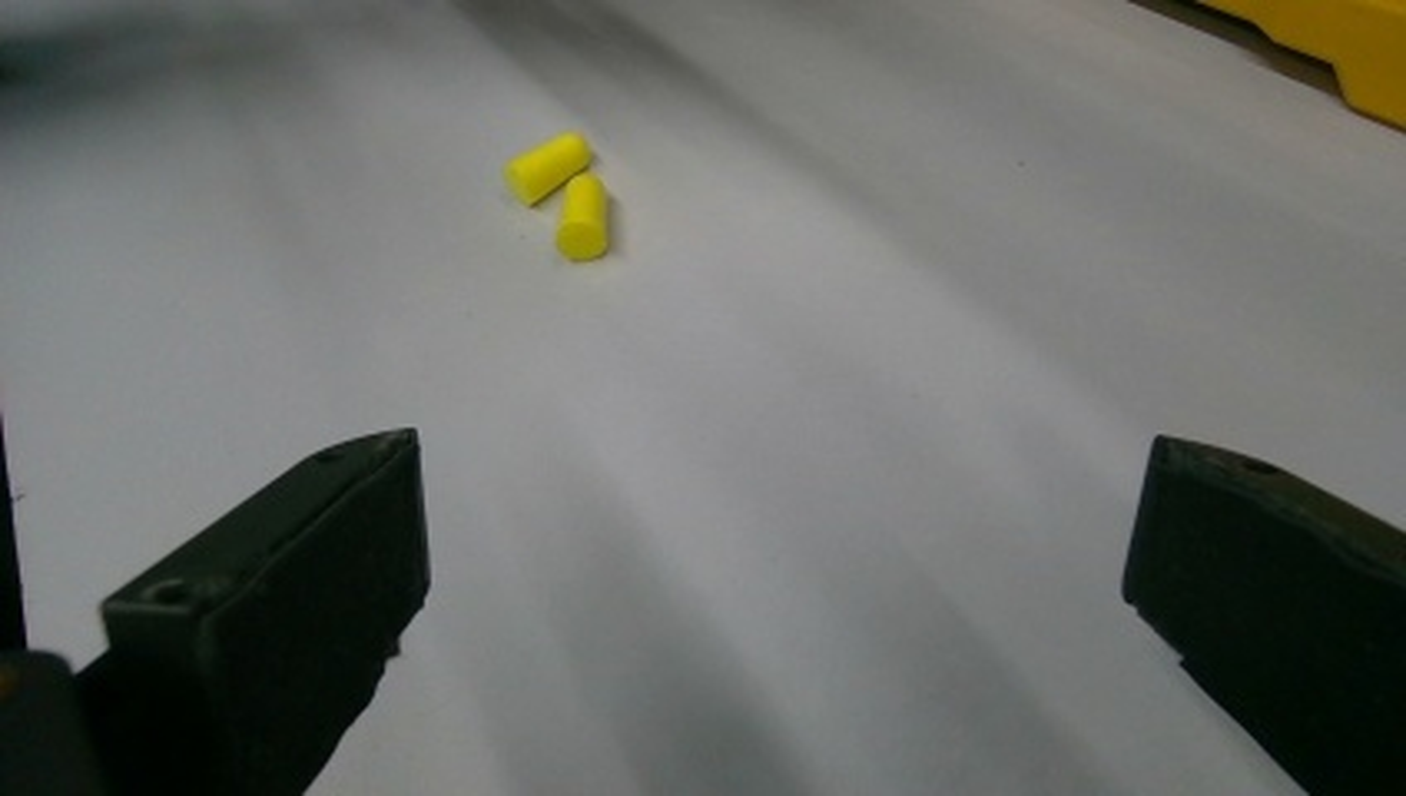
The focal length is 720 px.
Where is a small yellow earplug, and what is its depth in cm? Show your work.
Position in the image: (545, 167)
Edges: (512, 190), (582, 140)
Size in the image = sqrt((582 - 512)**2 + (190 - 140)**2) = 86 px
Physical size ~ 2.5 cm
Depth = focal length * physical size / size in the image = 720 * 2.5 / 86 = 20.9 cm
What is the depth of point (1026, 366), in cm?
15.0
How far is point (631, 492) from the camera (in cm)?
14.6
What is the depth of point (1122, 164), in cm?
17.9
